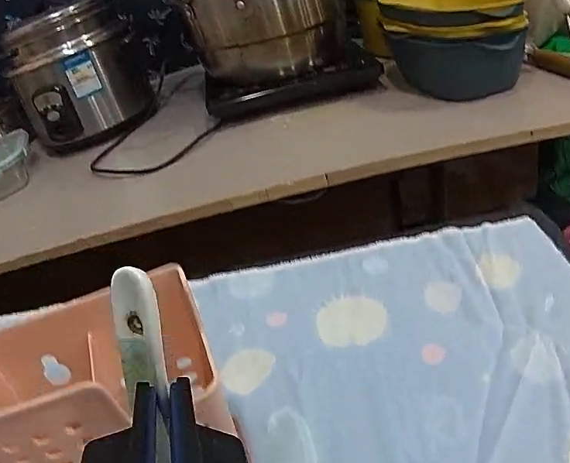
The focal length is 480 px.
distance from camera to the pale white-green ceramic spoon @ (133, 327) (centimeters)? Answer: ~10.4 centimeters
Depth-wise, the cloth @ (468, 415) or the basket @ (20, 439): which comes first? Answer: The basket
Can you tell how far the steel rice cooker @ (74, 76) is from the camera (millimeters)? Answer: ~727 millimeters
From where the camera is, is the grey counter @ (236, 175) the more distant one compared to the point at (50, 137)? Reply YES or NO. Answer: NO
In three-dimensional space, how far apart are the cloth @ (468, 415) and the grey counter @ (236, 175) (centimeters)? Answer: ~39.9 centimeters
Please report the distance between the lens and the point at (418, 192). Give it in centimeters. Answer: ~73.4 centimeters
